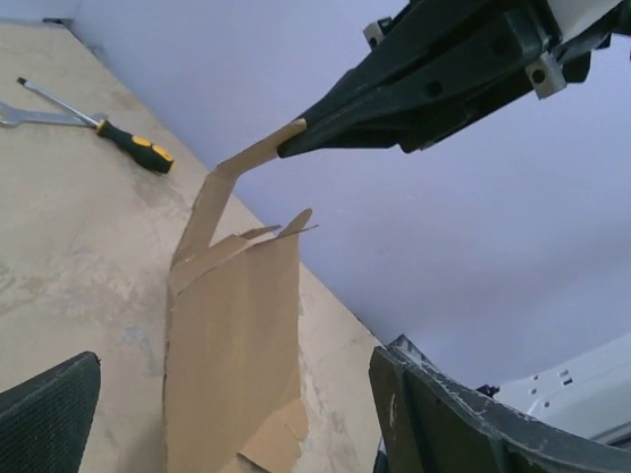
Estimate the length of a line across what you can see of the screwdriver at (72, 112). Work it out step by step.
Actual size ≈ 19.7 cm
Edge pixels: (18, 82), (170, 167)
Size in the image = √((170 − 18)² + (167 − 82)²) = 174 px
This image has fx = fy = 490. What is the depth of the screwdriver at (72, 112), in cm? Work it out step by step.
Distance from the camera = focal length × actual size / size in the image = 490 × 19.7 / 174 = 55.5 cm
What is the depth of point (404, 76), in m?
0.237
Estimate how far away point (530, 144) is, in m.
0.626
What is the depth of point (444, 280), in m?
0.732
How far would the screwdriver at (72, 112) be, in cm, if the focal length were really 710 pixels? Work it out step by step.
Distance from the camera = focal length × actual size / size in the image = 710 × 19.7 / 174 = 80.4 cm
